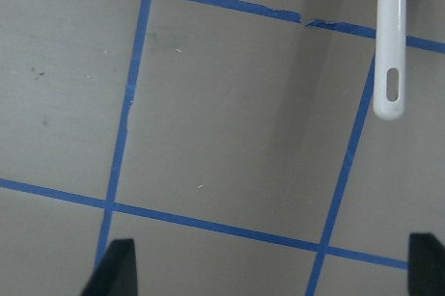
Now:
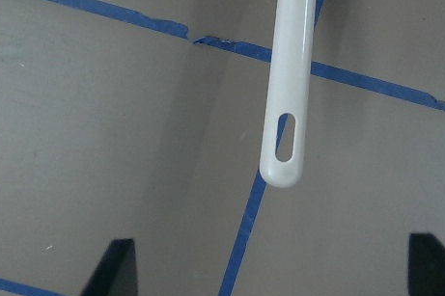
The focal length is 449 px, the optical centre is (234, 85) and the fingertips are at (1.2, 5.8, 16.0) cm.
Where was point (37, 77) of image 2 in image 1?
[190, 59]
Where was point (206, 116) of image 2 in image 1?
[315, 79]
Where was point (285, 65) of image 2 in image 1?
[388, 34]
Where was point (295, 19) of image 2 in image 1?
[393, 2]
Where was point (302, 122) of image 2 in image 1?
[404, 73]
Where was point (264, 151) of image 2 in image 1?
[377, 95]
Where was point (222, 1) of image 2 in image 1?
out of view
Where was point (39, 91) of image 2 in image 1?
[191, 69]
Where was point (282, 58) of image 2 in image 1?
[386, 30]
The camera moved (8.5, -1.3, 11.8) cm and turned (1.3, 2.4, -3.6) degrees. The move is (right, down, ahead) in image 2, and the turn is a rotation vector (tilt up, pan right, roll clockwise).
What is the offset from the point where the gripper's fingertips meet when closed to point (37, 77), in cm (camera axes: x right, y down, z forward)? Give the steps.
Match in image 1: (190, 59)
Lens distortion: small
With the camera's turn undone = (190, 59) rotated by (-1.3, -2.4, 3.6) degrees = (172, 66)
Parallax in x = 172 - 37 = 135 px
Pixels from centre = 172 - 234 = -62 px
Depth = (focal length * move right - pixels from centre * move ahead) / parallax = (449 * 8.5 - (-62) * 11.8) / 135 = (3816.5 - (-731.6)) / 135 = 4548.1 / 135 = 33.7 cm
Right of the camera = (x - centre x) * depth / focal length = (37 - 234) * 33.7 / 449 = -14.8 cm
Down from the camera = (y - centre y) * depth / focal length = (77 - 85) * 33.7 / 449 = -0.6 cm
From the fingertips = (right, down, depth) - fingertips = (-14.8, -0.6, 33.7) - (1.2, 5.8, 16.0) = (-16.0, -6.4, 17.7) cm
Is that point where the fingertips would close? no
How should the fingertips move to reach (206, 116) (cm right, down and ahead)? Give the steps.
Match in image 1: (315, 79)
Lens distortion: small
With the camera's turn undone = (315, 79) rotated by (-1.3, -2.4, 3.6) degrees = (296, 94)
Parallax in x = 296 - 206 = 90 px
Pixels from centre = 296 - 234 = 62 px
Depth = (focal length * move right - pixels from centre * move ahead) / parallax = (449 * 8.5 - 62 * 11.8) / 90 = (3816.5 - 731.6) / 90 = 3084.9 / 90 = 34.3 cm
Right of the camera = (x - centre x) * depth / focal length = (206 - 234) * 34.3 / 449 = -2.1 cm
Down from the camera = (y - centre y) * depth / focal length = (116 - 85) * 34.3 / 449 = 2.4 cm
From the fingertips = (right, down, depth) - fingertips = (-2.1, 2.4, 34.3) - (1.2, 5.8, 16.0) = (-3.3, -3.4, 18.3) cm
Is that point where the fingertips would close? no
